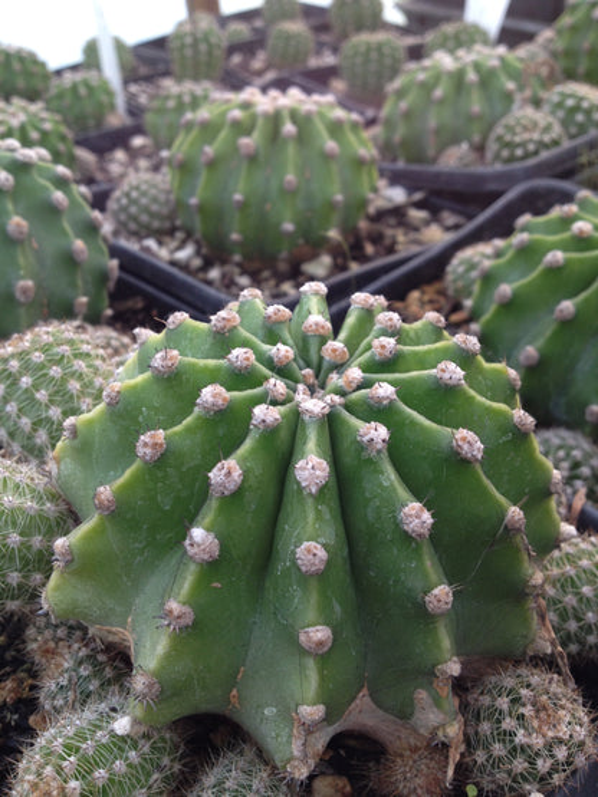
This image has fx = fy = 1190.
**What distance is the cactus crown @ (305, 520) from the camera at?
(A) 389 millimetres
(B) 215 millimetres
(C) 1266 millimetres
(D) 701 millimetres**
(B)

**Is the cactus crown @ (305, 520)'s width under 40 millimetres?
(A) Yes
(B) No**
(B)

